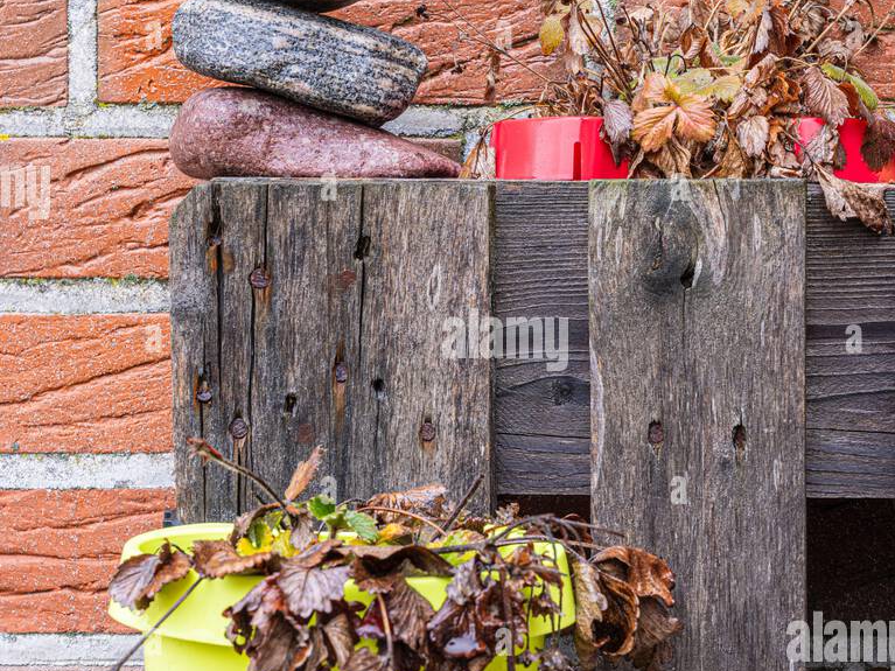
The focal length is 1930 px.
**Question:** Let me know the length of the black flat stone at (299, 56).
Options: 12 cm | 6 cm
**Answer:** 12 cm

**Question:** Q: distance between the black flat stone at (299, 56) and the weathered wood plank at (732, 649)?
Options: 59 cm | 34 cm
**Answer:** 34 cm

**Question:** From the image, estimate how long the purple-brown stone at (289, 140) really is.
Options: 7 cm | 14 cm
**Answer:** 14 cm

